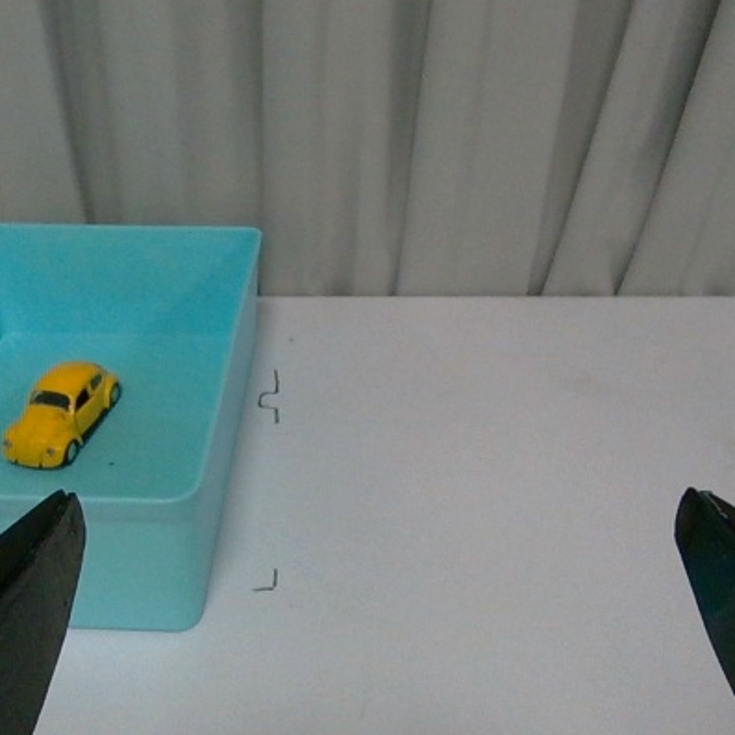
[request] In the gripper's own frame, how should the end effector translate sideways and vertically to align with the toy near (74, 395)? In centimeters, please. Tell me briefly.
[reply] You'd move 15.8 cm left and 20.4 cm down.
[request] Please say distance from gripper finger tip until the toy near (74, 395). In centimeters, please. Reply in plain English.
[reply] Straight-line range from the fingertips to the toy near (74, 395): 41.5 cm.
